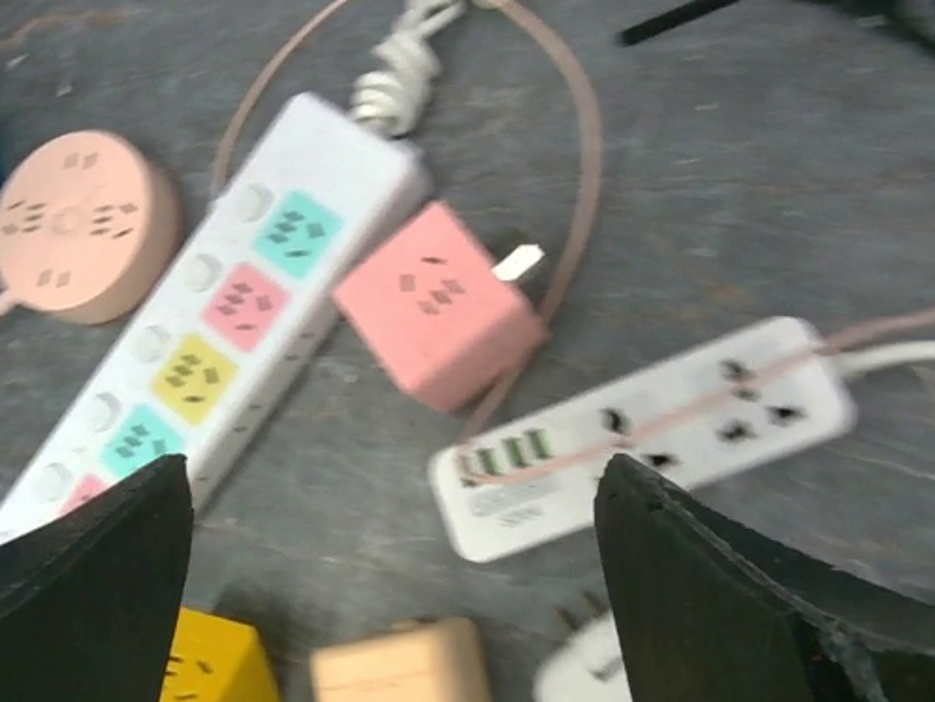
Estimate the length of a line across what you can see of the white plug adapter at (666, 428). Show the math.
True size ≈ 15.9 cm
Edge pixels: (442, 513), (832, 367)
Apparent size = √((832 − 442)² + (513 − 367)²) = 416 px
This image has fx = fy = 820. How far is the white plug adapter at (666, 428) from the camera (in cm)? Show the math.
Distance from the camera = focal length × true size / apparent size = 820 × 15.9 / 416 = 31.3 cm
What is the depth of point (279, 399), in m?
0.402
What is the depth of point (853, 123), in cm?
34.7
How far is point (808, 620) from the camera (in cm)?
7.5
